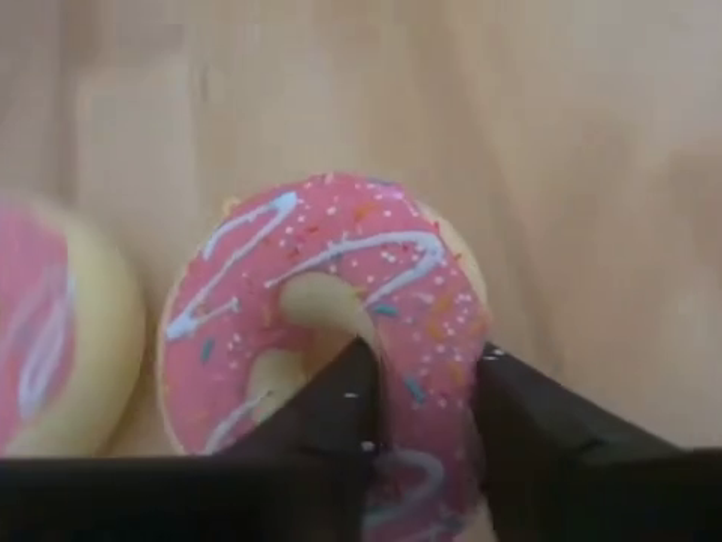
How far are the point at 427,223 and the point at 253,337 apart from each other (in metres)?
0.04

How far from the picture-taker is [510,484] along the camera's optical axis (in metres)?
0.08

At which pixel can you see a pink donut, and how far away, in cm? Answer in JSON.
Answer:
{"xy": [328, 322], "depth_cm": 10.0}

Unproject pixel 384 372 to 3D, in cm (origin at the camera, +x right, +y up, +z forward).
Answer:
(0.4, -1.9, 9.1)

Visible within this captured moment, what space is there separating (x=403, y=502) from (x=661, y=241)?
0.339 ft

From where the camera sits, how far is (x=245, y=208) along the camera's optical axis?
0.342ft

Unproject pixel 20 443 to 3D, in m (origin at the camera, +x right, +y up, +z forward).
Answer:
(-0.076, -0.038, 0.111)

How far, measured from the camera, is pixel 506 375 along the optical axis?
83mm

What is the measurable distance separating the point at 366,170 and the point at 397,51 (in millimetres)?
46

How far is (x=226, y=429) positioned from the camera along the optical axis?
0.10m

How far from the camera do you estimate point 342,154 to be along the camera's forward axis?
156 millimetres

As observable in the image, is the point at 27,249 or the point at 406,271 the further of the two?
the point at 27,249

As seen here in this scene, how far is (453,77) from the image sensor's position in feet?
0.53

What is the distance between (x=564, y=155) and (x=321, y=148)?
0.08 m

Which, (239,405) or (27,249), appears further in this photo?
(27,249)

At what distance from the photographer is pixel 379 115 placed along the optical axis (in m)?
0.16

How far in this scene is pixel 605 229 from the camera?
0.456ft

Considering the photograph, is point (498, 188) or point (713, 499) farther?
point (498, 188)
